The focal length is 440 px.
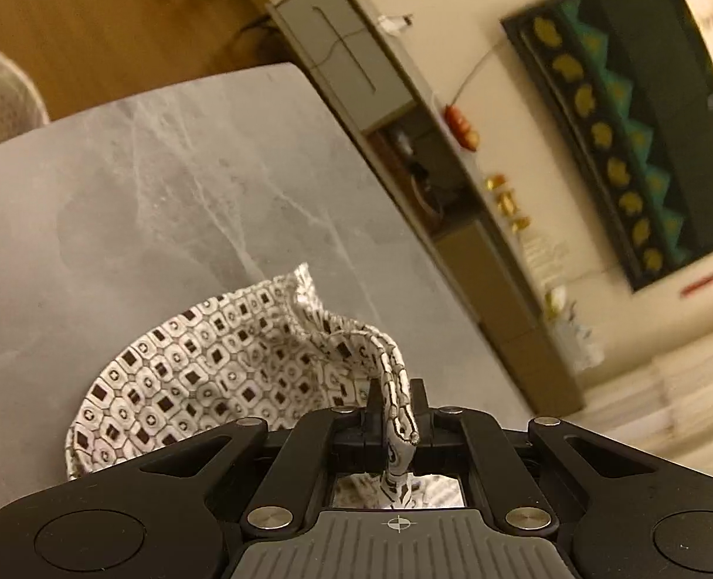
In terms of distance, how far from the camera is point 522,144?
6.044 ft

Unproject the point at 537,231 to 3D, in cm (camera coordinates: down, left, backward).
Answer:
(-29.6, -89.6, -203.9)

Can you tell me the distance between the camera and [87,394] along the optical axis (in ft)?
0.581

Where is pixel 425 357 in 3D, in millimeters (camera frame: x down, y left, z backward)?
(79, -81, -505)

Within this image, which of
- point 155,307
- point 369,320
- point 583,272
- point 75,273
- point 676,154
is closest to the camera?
point 75,273

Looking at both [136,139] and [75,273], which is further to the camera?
[136,139]

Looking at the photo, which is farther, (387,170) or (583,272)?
(583,272)

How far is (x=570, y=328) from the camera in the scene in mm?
2142

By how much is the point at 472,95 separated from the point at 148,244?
187.3 centimetres

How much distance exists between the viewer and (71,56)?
0.817 meters

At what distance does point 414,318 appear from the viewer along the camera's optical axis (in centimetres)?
52.0

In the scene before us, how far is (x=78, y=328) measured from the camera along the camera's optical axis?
18.7cm

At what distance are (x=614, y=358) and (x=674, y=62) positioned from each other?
1.724 m

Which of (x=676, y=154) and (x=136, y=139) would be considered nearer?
(x=136, y=139)

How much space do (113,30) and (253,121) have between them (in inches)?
39.96

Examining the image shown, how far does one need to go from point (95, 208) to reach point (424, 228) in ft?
5.424

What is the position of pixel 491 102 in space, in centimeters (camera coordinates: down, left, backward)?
(-85.1, -59.2, -178.1)

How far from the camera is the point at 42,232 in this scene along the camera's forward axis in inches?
7.23

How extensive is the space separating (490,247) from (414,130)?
59.4 centimetres

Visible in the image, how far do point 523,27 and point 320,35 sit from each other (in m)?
0.837

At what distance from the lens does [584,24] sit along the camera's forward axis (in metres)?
1.402

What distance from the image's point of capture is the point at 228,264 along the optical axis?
0.300 metres

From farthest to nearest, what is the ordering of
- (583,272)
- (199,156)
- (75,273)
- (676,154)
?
(583,272) → (676,154) → (199,156) → (75,273)
